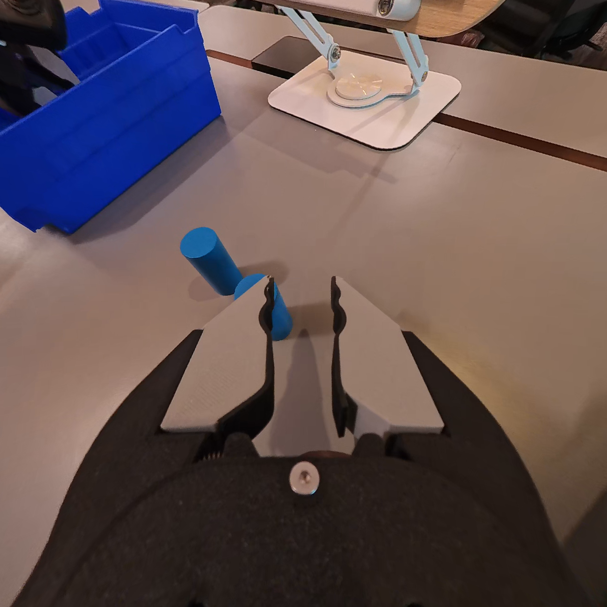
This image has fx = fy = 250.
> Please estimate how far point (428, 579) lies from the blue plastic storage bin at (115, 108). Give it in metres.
0.403 metres.
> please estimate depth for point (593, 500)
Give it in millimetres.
148 millimetres.
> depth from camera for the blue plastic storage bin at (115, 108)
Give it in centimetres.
27.0 centimetres.
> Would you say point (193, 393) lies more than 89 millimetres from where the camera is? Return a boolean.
False
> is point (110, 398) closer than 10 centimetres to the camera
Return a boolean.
False
